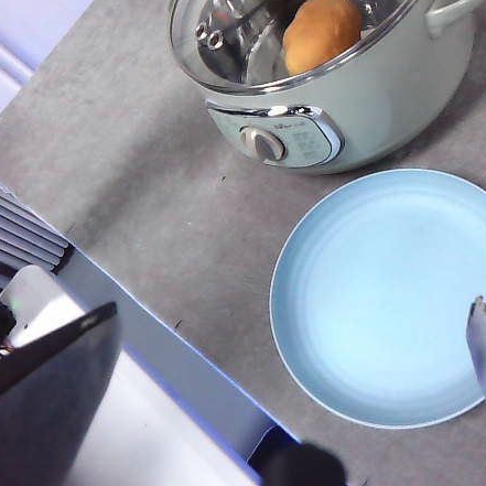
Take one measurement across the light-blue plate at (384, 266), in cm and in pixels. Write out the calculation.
Physical span ≈ 20.1 cm
Opposite edges: (324, 406), (476, 186)
Apparent span = √((476 − 324)² + (406 − 186)²) = 267 px
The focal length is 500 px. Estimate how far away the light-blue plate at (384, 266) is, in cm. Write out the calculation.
Distance = focal length × physical span ÷ apparent span = 500 × 20.1 ÷ 267 = 37.6 cm
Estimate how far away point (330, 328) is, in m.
0.399
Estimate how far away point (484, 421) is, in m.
0.329
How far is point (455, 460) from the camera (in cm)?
32.7
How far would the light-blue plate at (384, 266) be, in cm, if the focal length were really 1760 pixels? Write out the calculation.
Distance = focal length × physical span ÷ apparent span = 1760 × 20.1 ÷ 267 = 132.5 cm
